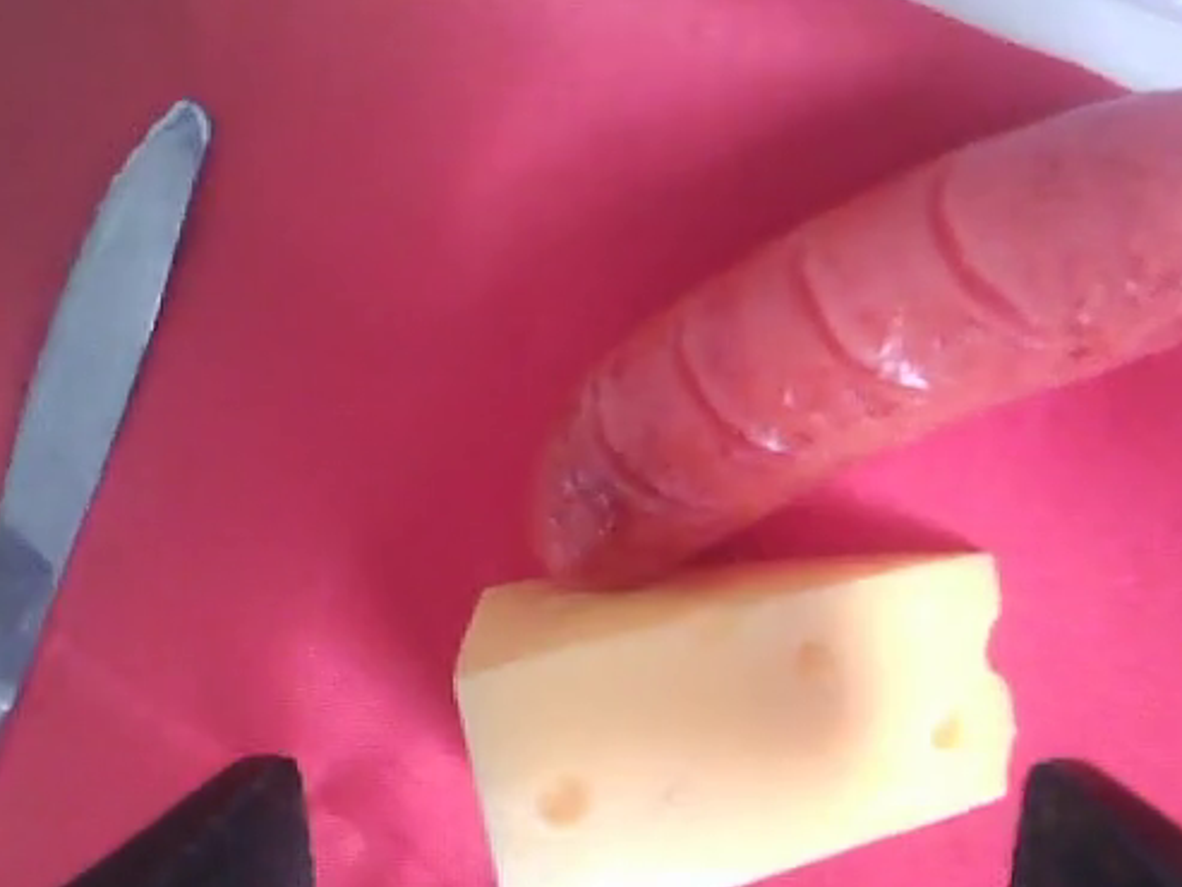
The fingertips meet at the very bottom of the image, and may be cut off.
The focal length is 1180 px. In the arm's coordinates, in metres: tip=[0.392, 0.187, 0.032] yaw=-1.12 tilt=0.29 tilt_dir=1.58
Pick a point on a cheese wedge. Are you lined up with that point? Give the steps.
Cheese wedge: pixel (737, 741)
Spot straight below the gripper: (699, 791)
Offset right in the picture ≈ 0.003 m
Offset up in the picture ≈ 0.004 m
Picture right, in the arm's axes = (cos(yaw), sin(yaw)) = (cos(-1.12), sin(-1.12)) = (0.436, -0.900)
Picture up, in the arm's axes = (-sin(yaw), cos(yaw)) = (0.900, 0.436)
Move = offset right × picture right + offset up × picture up = 0.003 × (0.436, -0.900) + 0.004 × (0.900, 0.436) = (0.005, -0.001) m
Target = tip + move = (0.392, 0.187) + (0.005, -0.001) = (0.397, 0.186) m
Distance to move = √(0.005² + (-0.001)²) = 0.005 m
Lined up (within 0.02 m)? 0.005 < 0.02, so yes
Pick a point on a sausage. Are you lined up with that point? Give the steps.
Sausage: pixel (948, 310)
Spot straight below the gripper: (699, 791)
Offset right in the picture ≈ 0.023 m
Offset up in the picture ≈ 0.054 m
Picture right, in the arm's axes = (cos(yaw), sin(yaw)) = (cos(-1.12), sin(-1.12)) = (0.436, -0.900)
Picture up, in the arm's axes = (-sin(yaw), cos(yaw)) = (0.900, 0.436)
Move = offset right × picture right + offset up × picture up = 0.023 × (0.436, -0.900) + 0.054 × (0.900, 0.436) = (0.059, 0.003) m
Target = tip + move = (0.392, 0.187) + (0.059, 0.003) = (0.451, 0.190) m
Distance to move = √(0.059² + 0.003²) = 0.059 m
Lined up (within 0.02 m)? 0.059 ≥ 0.02, so no
